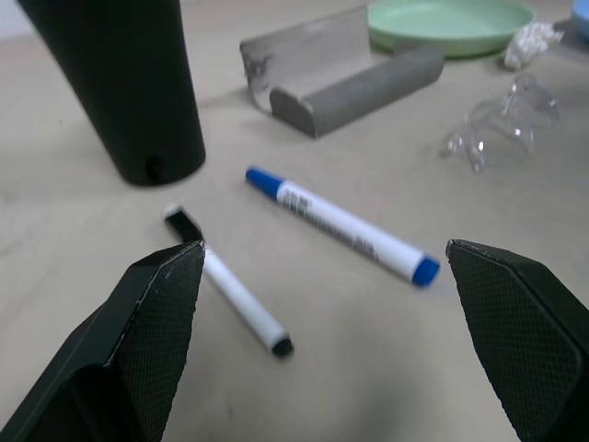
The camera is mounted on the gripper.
estimated depth of the blue-capped marker: 7 inches
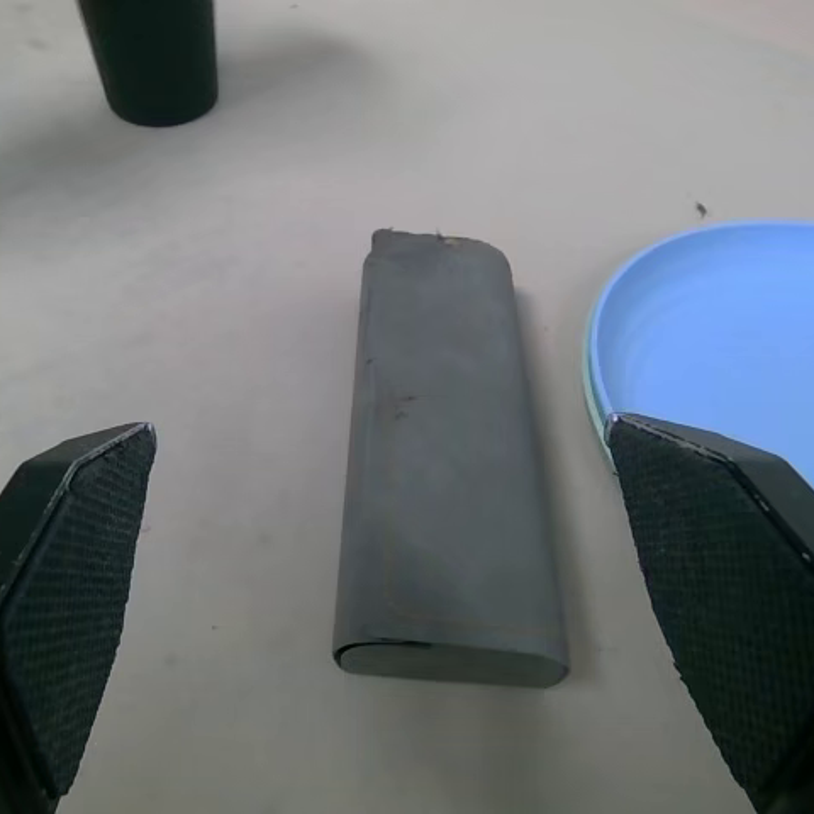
estimated depth of the grey case: 7 inches
